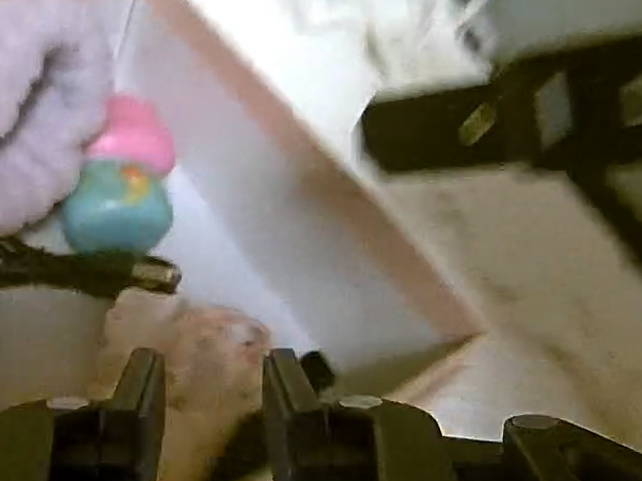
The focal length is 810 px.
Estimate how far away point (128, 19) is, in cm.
30.0
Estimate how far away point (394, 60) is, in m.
0.41
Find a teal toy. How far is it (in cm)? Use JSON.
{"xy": [121, 209], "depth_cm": 25.6}
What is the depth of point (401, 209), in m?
0.35
